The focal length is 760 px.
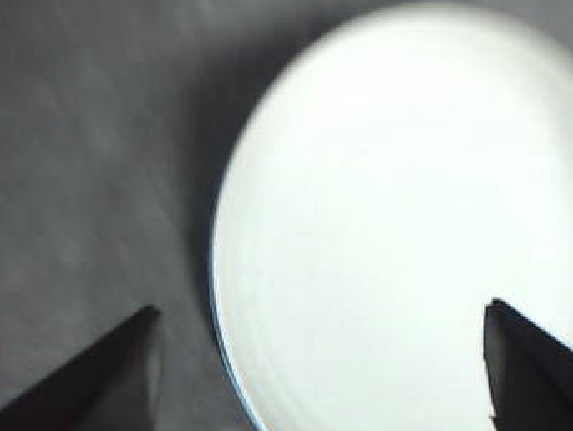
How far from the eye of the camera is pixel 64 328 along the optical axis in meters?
0.288

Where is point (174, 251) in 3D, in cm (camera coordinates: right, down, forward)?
(-4.3, 1.4, 30.1)

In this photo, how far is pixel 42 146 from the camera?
290mm

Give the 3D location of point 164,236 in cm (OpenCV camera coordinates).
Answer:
(-4.7, 0.8, 30.0)

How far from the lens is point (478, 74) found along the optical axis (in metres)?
0.333

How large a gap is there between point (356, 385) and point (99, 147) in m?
0.138

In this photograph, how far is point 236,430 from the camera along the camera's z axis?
11.92 inches

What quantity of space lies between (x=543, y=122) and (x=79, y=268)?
21.0cm

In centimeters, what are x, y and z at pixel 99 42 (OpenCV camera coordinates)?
(-7.4, -6.8, 29.8)

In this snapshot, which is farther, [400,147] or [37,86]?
[400,147]

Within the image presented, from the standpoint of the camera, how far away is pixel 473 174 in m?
0.332

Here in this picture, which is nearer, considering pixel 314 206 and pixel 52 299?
pixel 52 299

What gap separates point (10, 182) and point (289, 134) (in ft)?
0.348

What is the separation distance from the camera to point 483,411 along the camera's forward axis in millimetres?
325

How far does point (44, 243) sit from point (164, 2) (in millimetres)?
106

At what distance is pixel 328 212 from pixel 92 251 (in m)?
0.093

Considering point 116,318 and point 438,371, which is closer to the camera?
point 116,318

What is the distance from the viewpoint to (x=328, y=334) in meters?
0.308

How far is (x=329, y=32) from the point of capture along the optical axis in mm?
324

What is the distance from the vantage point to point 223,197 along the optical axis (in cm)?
28.4

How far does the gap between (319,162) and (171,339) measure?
0.297ft
